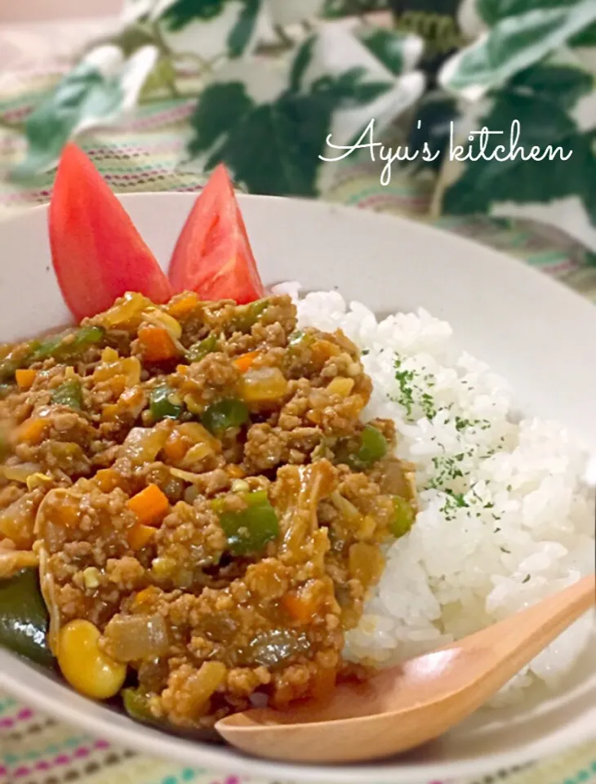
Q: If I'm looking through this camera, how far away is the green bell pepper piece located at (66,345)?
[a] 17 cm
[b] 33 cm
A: b
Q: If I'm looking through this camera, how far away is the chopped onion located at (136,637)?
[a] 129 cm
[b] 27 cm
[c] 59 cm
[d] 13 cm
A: b
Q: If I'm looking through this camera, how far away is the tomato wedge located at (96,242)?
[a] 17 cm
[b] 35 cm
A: b
